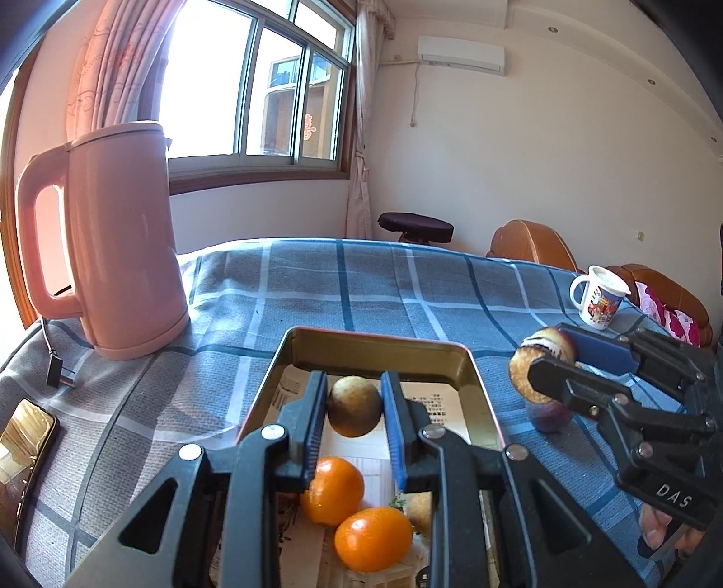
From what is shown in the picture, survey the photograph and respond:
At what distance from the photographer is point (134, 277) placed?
0.203 metres

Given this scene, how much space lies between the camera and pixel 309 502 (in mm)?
114

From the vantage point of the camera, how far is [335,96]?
176.1cm

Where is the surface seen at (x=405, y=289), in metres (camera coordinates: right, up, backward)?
(0.071, 0.027, -0.373)

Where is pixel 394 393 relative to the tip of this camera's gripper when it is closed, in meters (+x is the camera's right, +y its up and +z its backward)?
(0.016, 0.003, 0.031)

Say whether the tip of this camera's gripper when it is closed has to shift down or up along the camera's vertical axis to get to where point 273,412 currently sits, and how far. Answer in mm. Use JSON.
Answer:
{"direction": "down", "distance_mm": 39}

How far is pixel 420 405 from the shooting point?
9.6cm

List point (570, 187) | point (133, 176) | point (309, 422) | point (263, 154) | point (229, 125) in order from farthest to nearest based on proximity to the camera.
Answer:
point (570, 187), point (263, 154), point (229, 125), point (133, 176), point (309, 422)

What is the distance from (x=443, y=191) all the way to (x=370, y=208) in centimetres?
71.2

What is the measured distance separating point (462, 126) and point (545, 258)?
1553mm

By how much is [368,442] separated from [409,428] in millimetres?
113

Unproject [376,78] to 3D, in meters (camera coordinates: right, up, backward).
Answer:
(0.218, 2.172, -1.921)

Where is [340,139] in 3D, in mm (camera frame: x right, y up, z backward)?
(-102, 1381, -1951)

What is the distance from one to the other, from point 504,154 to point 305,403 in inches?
102.07

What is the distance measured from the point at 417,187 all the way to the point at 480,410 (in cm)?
247.2

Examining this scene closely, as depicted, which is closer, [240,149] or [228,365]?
[228,365]

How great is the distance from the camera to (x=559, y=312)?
15.95 inches

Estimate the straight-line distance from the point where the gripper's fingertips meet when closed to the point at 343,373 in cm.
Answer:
11.0

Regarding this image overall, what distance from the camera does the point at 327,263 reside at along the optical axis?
0.370 m

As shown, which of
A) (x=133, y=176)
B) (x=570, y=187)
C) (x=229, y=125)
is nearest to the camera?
(x=133, y=176)

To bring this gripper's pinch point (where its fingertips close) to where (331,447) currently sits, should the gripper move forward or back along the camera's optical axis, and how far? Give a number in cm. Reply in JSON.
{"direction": "forward", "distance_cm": 4.1}

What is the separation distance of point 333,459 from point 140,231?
0.256m

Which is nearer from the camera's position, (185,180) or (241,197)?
(185,180)

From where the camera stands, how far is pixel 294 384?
0.216 metres

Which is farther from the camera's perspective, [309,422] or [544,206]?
[544,206]

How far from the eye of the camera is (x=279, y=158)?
4.765ft

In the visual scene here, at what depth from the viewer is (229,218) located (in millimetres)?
1161
